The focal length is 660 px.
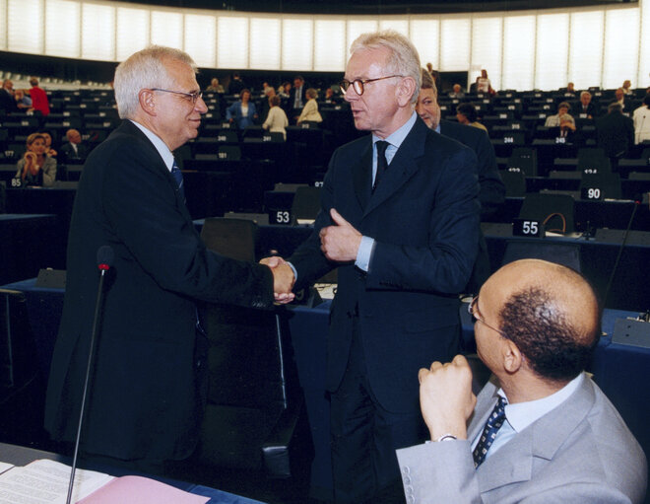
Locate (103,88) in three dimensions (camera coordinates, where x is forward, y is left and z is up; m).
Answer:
(21.20, 7.09, 5.24)

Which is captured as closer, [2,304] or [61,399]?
[61,399]

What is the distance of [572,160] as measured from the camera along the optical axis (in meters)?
8.37

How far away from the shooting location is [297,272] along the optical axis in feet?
6.88

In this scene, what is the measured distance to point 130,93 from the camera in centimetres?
176

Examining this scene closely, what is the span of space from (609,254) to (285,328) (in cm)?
267

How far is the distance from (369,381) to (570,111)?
42.4 ft

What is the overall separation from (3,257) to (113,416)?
14.2 feet

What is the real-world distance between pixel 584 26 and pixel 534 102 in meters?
6.47

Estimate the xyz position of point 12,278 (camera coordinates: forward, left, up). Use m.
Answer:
(5.50, 2.60, -0.22)

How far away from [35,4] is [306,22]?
8.06 meters

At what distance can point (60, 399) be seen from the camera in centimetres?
158

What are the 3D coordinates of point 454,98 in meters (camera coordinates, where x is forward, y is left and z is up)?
(15.52, -3.04, 3.61)

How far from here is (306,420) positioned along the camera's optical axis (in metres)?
2.07

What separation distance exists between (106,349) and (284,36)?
21.2 metres

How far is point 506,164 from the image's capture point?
804 cm

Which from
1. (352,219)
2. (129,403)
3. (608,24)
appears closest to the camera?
(129,403)

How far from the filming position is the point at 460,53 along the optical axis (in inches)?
826

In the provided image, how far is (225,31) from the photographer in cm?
2119

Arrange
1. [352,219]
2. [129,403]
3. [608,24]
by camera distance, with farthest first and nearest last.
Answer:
[608,24] → [352,219] → [129,403]

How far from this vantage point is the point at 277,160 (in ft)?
30.0

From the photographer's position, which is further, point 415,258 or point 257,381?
point 257,381
